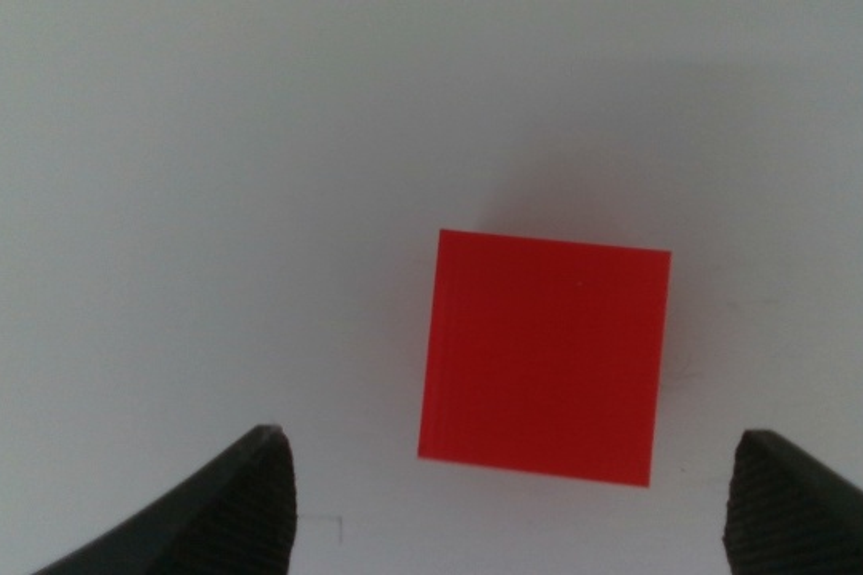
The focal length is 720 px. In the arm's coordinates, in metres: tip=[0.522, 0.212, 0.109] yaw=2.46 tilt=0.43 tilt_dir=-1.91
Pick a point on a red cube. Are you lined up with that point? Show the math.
Red cube: at (544, 356)
Where the gripper would land: (529, 443)
Gap right in the image ≈ 0.003 m
Gap up in the image ≈ 0.019 m
Image right, in the arm's axes = (cos(yaw), sin(yaw)) = (cos(2.46), sin(2.46)) = (-0.777, 0.630)
Image up, in the arm's axes = (-sin(yaw), cos(yaw)) = (-0.630, -0.777)
Move = gap right * image right + gap up * image up = 0.003 * (-0.777, 0.630) + 0.019 * (-0.630, -0.777) = (-0.014, -0.013) m
New position = tip + move = (0.522, 0.212) + (-0.014, -0.013) = (0.508, 0.199) m
Length of the move = sqrt((-0.014)^2 + (-0.013)^2) = 0.019 m
Lined up (within 0.02 m)? 0.019 < 0.02, so yes
